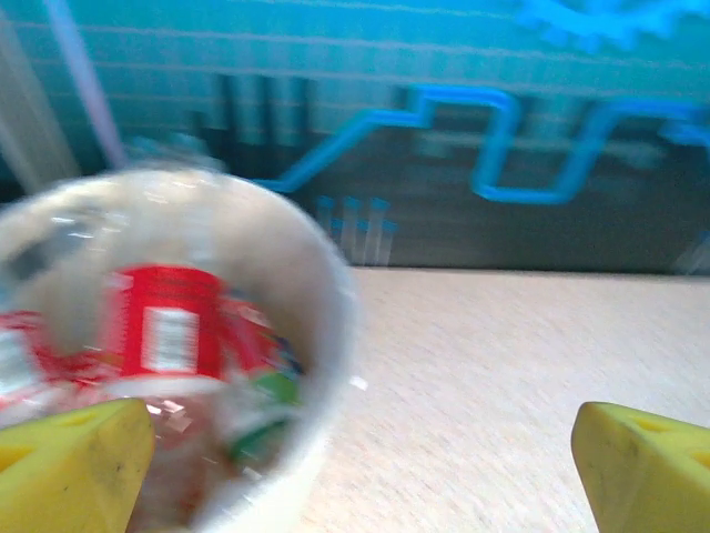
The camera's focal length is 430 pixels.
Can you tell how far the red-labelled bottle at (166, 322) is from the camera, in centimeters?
Depth: 23.8 cm.
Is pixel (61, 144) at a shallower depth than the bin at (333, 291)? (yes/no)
no
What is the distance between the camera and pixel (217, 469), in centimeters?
The camera is 25.8 cm from pixel (217, 469).
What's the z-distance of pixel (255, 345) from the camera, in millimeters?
285 mm or so.
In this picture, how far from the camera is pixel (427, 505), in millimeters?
Depth: 462 mm.
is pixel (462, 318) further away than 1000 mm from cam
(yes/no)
no
